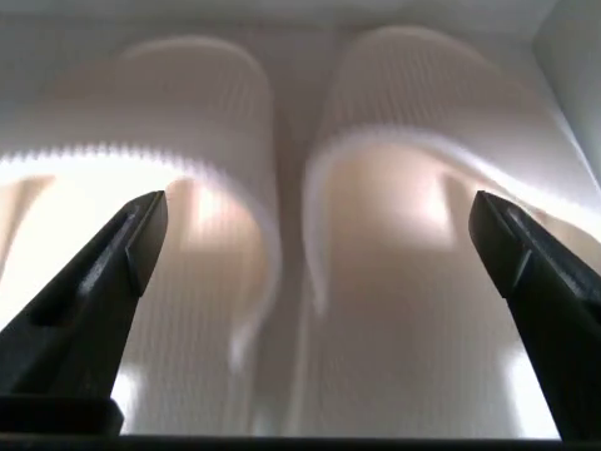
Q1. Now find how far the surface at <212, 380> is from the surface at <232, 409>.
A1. ~1.4 centimeters

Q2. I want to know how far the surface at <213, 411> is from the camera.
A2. ~15.9 centimeters

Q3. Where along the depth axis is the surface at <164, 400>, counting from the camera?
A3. ~15.6 centimeters

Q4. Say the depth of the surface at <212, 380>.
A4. ~16.4 centimeters

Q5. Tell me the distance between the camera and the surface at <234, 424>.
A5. ~15.9 centimeters

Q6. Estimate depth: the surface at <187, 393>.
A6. ~15.9 centimeters

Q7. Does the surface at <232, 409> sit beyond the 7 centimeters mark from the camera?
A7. yes

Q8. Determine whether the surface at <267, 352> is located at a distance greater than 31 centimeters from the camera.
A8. no

